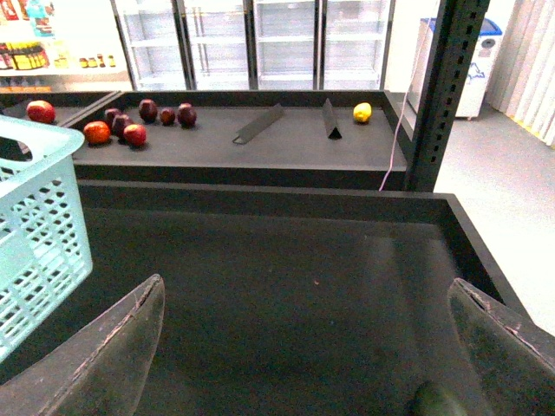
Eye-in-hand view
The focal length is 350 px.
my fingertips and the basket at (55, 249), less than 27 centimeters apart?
nope
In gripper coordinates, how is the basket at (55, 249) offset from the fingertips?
left 25.0 centimeters, then down 15.1 centimeters, then forward 22.4 centimeters
